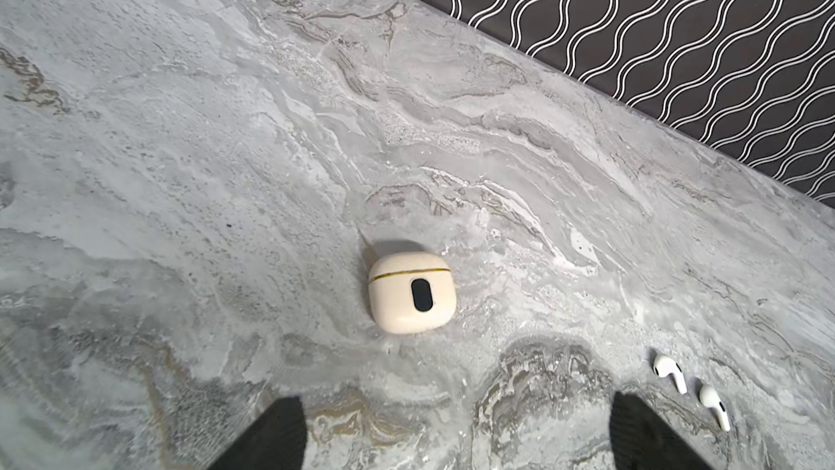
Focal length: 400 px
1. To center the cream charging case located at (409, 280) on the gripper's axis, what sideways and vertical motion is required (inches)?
It's 1.1 in to the left and 2.5 in down in the gripper's frame.
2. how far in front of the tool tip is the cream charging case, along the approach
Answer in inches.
5.2 in along the approach axis.
